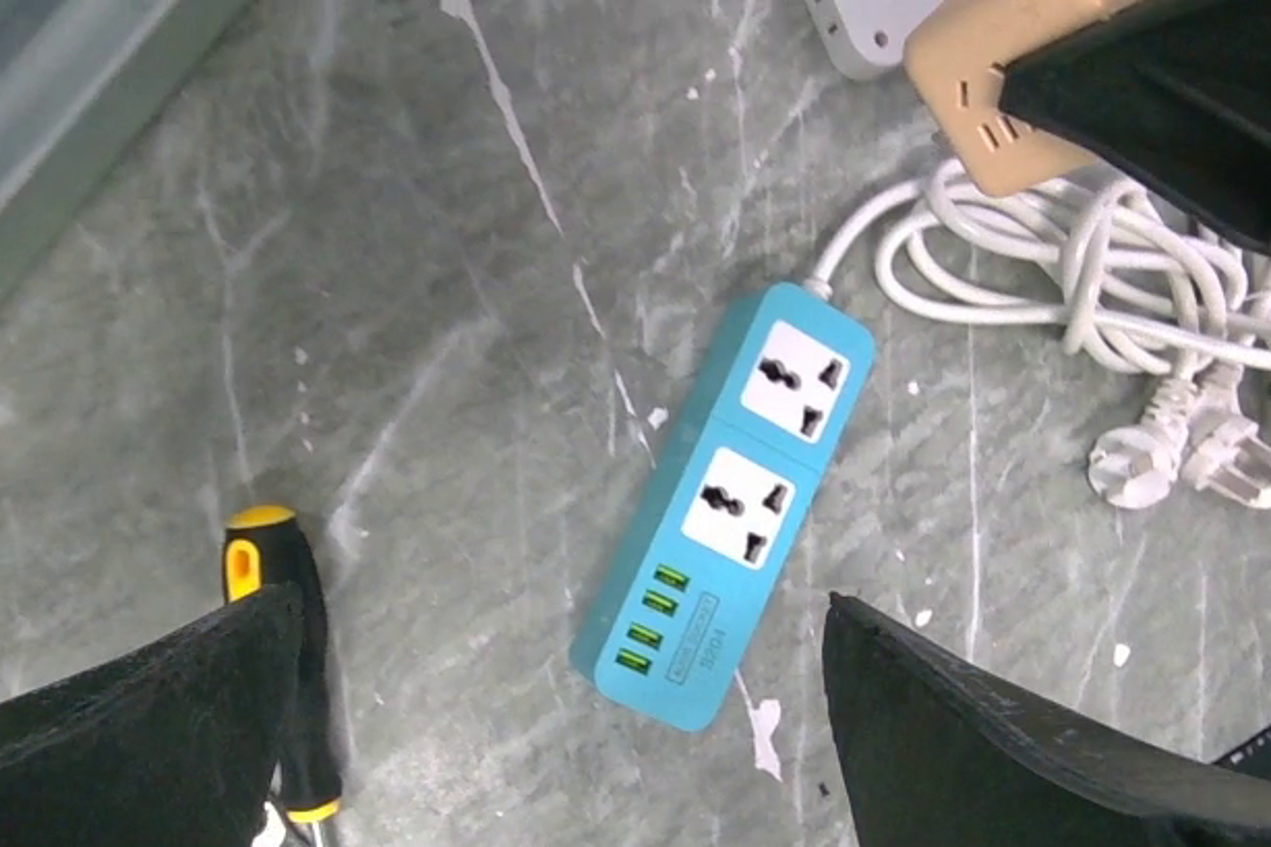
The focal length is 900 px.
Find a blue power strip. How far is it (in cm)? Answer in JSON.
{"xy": [661, 640], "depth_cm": 30.8}
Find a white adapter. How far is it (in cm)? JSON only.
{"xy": [870, 46], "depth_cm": 33.6}
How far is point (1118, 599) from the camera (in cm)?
39.7
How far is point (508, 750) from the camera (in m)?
0.33
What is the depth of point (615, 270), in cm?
32.9
